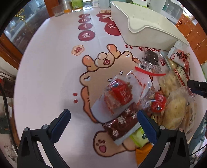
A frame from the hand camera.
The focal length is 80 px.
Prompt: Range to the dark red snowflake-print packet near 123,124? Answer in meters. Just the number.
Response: 0.134

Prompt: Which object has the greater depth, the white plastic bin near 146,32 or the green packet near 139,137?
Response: white plastic bin

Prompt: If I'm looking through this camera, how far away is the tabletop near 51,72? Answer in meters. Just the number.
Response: 0.178

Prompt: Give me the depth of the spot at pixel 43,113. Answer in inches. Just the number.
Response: 5.9

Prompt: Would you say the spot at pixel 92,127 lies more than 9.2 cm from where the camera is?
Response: yes

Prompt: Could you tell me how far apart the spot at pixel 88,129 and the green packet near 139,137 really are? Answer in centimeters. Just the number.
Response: 10.6

